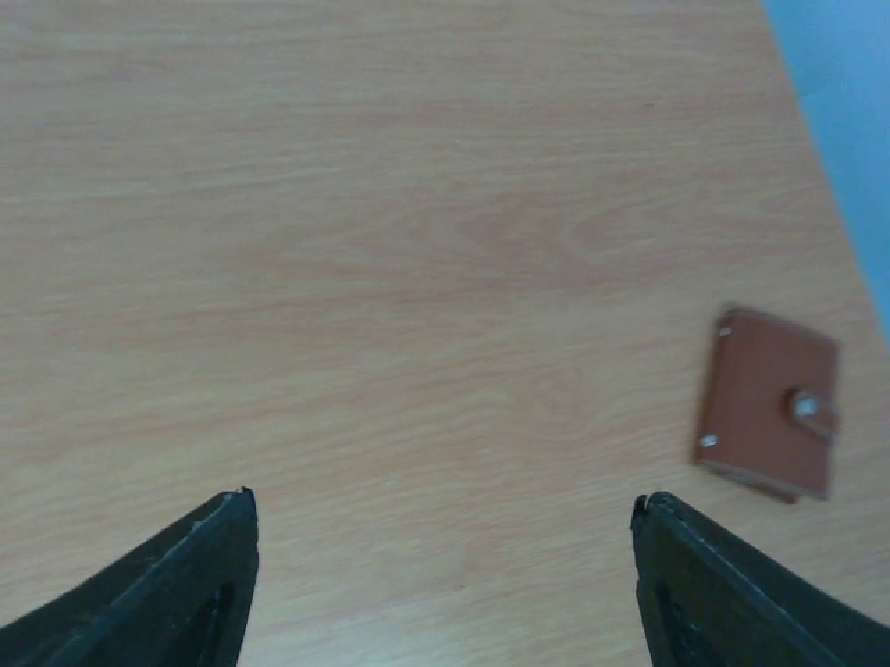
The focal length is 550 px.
The card holder at (768, 403) is where the worktop at (417, 209) has to end up. Which way does it move, left or right? Answer: right
Is the card holder at (768, 403) wider than 20 centimetres across? Yes or no? Answer: no
To put the worktop at (417, 209) at the card holder at (768, 403), which way in the frame must it move? Answer with up or down. Answer: down
